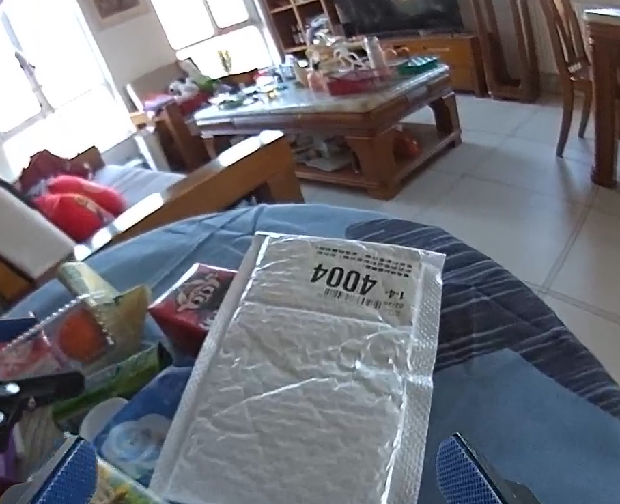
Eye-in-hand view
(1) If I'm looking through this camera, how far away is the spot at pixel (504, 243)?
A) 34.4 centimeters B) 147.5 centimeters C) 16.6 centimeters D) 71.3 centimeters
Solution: B
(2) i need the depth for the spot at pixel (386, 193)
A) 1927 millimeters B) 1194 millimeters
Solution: A
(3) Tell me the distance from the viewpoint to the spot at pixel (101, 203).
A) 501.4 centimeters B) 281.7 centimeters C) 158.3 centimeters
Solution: C
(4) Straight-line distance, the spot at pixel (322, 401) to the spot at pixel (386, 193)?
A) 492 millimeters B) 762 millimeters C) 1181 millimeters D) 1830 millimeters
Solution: D
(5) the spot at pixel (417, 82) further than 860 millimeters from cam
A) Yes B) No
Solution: A
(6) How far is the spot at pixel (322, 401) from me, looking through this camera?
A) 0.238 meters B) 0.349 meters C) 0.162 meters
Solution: C
